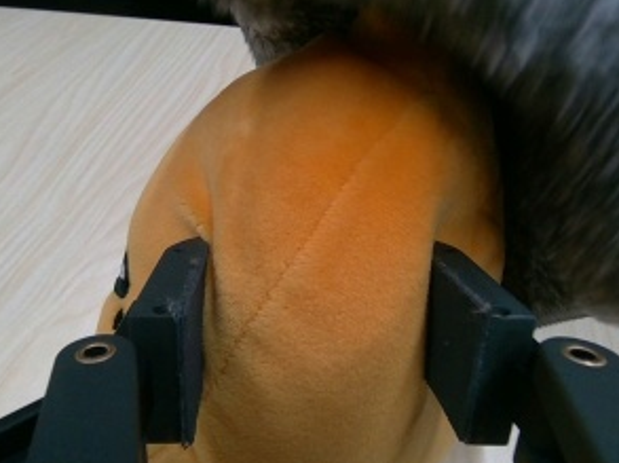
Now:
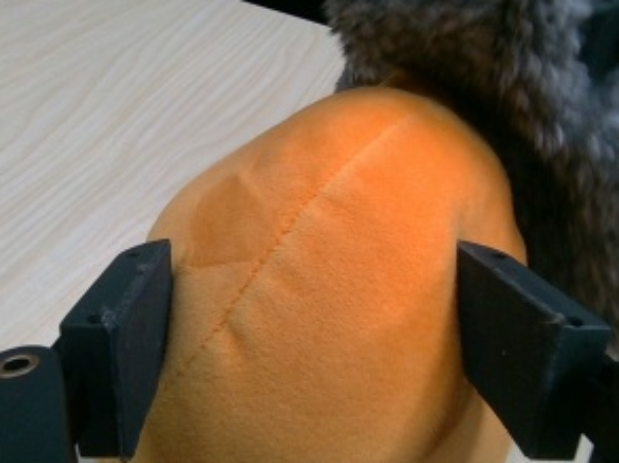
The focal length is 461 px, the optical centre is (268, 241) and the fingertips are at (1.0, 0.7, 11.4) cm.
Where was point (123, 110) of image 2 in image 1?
[61, 157]
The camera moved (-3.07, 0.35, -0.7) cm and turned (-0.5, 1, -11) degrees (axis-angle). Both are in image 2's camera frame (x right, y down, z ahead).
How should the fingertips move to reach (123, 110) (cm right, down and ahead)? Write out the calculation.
Same point in image 1: (61, 157)
Lens distortion: small
Without the rotation = (61, 157) rotated by (0.5, -1, 11) degrees = (71, 113)
Shift in x = 71 - 123 = -52 px
Pixels from centre = 71 - 268 = -197 px
Depth = (focal length * move right - pixels from centre * move ahead) / shift = (461 * (-3.07) - (-197) * (-0.7)) / (-52) = (-1415.27 - 137.9) / (-52) = -1553.17 / (-52) = 29.9 cm
Right of the camera = (x - centre x) * depth / focal length = (123 - 268) * 29.9 / 461 = -9.4 cm
Down from the camera = (y - centre y) * depth / focal length = (110 - 241) * 29.9 / 461 = -8.5 cm
From the fingertips = (right, down, depth) - fingertips = (-9.4, -8.5, 29.9) - (1.0, 0.7, 11.4) = (-10.4, -9.2, 18.5) cm
Between the fingers? no
